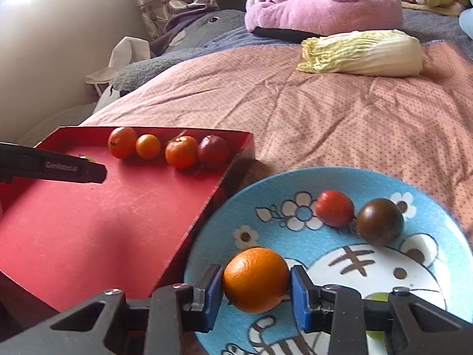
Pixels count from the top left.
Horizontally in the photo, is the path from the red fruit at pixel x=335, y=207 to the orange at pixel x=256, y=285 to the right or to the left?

left

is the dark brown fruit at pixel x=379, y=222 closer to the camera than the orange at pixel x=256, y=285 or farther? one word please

farther

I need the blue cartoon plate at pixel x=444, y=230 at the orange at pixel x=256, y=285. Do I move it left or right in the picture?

left

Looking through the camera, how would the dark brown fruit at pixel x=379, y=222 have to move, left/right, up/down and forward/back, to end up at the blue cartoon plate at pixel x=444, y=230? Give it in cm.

right 5.4, down 0.7, back 1.0

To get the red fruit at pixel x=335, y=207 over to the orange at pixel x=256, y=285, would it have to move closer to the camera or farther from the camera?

closer

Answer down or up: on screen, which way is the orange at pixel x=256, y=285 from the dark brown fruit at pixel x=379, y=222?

down

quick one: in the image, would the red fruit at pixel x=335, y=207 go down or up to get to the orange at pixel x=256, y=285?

down

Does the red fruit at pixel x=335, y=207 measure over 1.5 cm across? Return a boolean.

True

